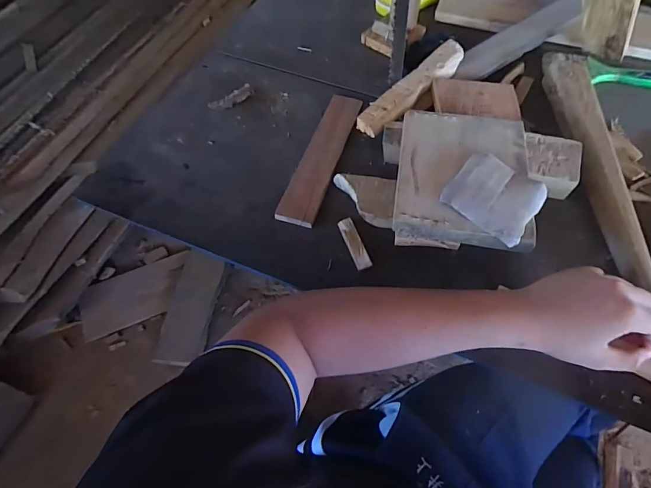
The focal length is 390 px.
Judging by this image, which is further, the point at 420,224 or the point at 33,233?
the point at 33,233

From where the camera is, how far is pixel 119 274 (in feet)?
4.030

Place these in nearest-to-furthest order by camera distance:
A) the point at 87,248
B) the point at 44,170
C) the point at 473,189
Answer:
the point at 473,189 < the point at 44,170 < the point at 87,248

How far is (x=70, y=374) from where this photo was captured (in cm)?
117.3

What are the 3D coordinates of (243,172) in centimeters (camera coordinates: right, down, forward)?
(-10.9, -9.7, 54.3)

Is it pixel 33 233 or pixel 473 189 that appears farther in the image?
pixel 33 233

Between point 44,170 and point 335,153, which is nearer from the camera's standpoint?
point 335,153

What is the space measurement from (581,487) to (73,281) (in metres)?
1.287

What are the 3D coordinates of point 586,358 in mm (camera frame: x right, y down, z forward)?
(238, 104, 339)

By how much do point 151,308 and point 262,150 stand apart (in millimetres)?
921

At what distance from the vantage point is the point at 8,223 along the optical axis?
1.092 metres

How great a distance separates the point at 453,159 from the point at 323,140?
18.9 centimetres

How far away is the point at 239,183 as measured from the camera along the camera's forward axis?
1.761 feet

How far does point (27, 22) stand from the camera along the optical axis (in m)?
0.953

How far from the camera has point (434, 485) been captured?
1.391ft

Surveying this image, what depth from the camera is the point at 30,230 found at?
113.5 cm

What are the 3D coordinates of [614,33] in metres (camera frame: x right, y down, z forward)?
(0.392, -0.284, 0.501)

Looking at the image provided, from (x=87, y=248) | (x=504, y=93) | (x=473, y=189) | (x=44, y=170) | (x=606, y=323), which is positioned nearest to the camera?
(x=606, y=323)

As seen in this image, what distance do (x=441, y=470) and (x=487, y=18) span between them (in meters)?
0.675

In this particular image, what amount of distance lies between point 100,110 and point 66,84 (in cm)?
9.2

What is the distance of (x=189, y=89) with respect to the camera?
58.1cm

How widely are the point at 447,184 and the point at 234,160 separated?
293 millimetres

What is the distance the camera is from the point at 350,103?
1.880 ft
